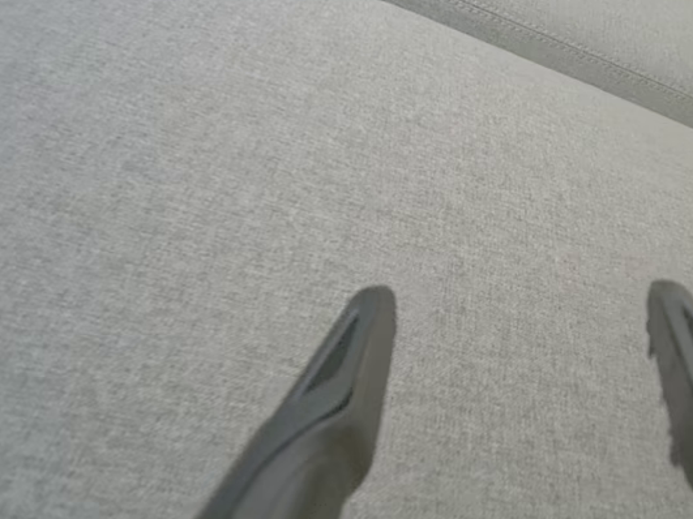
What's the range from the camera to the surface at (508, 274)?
216 millimeters
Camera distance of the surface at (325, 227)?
212 millimeters
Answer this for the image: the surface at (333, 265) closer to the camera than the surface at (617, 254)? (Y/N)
Y
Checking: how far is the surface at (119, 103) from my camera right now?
230 millimeters
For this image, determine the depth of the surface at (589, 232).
245 millimeters
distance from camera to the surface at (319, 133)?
244 millimeters
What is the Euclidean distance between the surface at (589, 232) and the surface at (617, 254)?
15 millimeters
